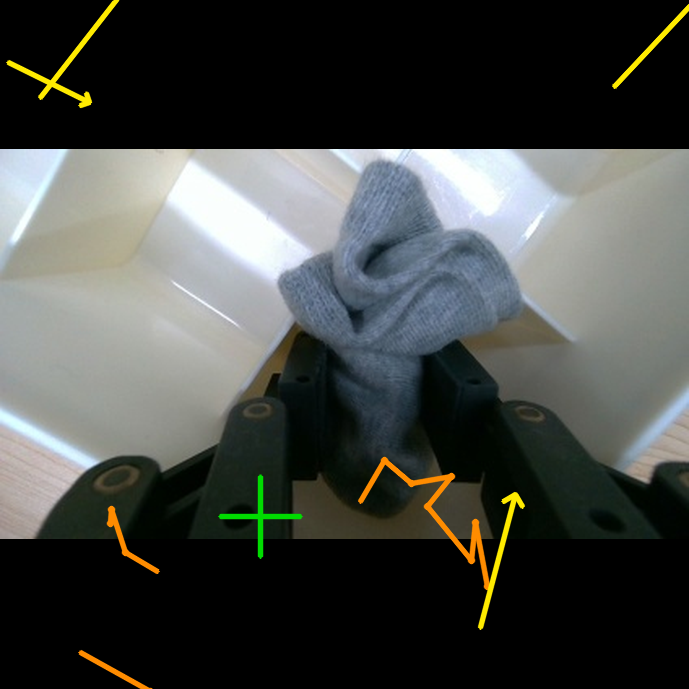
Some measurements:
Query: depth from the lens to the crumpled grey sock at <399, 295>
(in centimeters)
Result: about 7.7 cm
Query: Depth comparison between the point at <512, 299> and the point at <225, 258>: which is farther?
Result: the point at <225, 258>
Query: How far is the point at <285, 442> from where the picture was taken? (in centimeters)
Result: about 6.1 cm
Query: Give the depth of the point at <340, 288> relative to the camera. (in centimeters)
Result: about 8.0 cm
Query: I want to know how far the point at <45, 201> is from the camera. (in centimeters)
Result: about 7.5 cm
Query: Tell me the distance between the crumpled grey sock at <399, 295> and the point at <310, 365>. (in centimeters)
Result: about 2.5 cm
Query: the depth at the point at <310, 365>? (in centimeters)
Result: about 8.0 cm
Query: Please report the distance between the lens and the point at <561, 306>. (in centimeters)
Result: about 9.8 cm
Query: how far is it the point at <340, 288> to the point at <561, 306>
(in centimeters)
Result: about 6.4 cm
